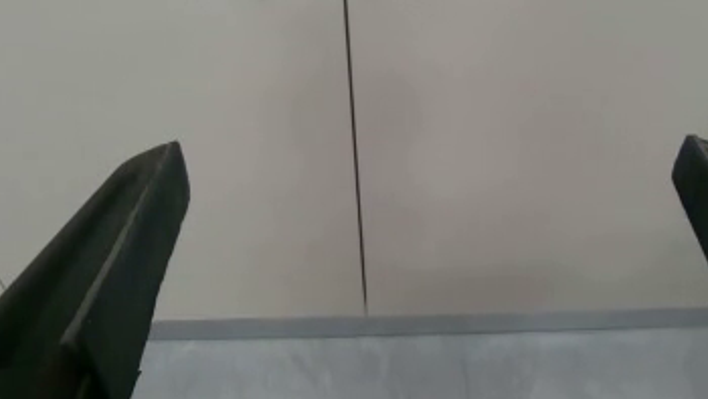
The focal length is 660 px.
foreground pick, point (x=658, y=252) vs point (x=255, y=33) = point (x=255, y=33)
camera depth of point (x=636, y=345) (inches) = 33.4
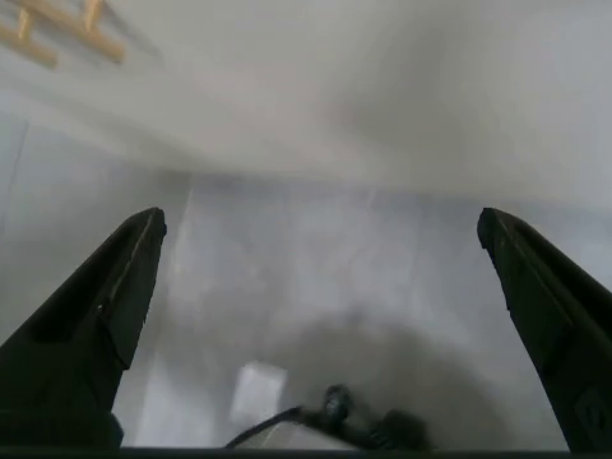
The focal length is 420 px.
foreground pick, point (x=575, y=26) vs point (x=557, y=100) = point (x=575, y=26)
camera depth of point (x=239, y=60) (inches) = 11.7
